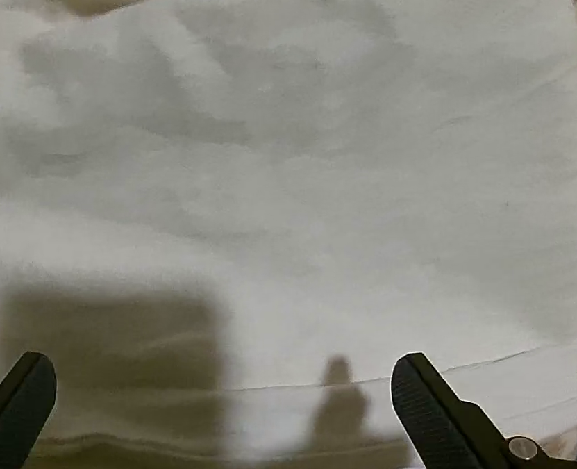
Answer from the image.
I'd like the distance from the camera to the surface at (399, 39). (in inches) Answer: I'd say 5.2 inches.
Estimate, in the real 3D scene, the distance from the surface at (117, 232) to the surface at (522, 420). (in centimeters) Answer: It comes to 21.1 centimeters.
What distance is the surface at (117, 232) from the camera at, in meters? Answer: I'd say 0.146 meters.
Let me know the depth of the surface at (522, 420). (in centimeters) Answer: It's about 18.0 centimeters away.
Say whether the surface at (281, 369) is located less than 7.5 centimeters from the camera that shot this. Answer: nope
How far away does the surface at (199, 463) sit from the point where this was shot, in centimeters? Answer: I'd estimate 16.1 centimeters.
